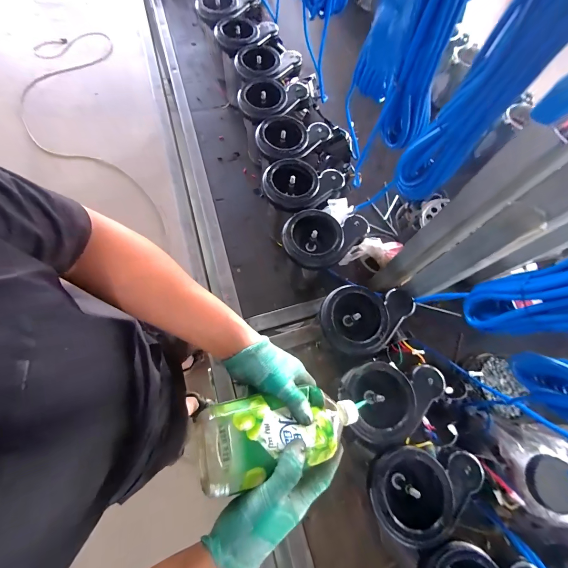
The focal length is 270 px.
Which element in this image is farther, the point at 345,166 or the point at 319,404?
the point at 345,166

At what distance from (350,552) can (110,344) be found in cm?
56.0

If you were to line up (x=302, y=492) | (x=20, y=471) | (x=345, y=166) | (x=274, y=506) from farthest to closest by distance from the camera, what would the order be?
(x=345, y=166) → (x=302, y=492) → (x=274, y=506) → (x=20, y=471)

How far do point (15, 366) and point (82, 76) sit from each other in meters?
2.620

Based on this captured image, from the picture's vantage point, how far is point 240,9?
2.473 feet

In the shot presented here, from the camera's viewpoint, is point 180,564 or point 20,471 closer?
point 20,471

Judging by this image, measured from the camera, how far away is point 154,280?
0.326 m

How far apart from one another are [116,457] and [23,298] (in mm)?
184

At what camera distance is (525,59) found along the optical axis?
0.221 meters

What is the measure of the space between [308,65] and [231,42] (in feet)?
1.342

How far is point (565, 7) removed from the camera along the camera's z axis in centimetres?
18.8

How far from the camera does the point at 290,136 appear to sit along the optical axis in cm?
60.4

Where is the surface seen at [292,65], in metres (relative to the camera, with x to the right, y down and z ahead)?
(0.021, -0.551, 0.692)

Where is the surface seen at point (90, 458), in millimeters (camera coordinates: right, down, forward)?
(-173, 156, 245)

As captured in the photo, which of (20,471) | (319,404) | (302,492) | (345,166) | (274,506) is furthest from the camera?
(345,166)

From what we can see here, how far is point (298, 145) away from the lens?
58.9 centimetres

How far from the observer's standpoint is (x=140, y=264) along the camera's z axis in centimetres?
31.8

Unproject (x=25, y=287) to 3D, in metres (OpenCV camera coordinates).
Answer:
(-0.197, 0.002, 0.209)

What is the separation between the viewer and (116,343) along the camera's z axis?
31.0cm

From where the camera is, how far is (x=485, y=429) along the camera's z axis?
1.833 ft

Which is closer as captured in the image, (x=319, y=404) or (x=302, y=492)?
(x=302, y=492)

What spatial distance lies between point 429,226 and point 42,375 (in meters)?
0.478

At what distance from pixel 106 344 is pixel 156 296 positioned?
7.4 cm
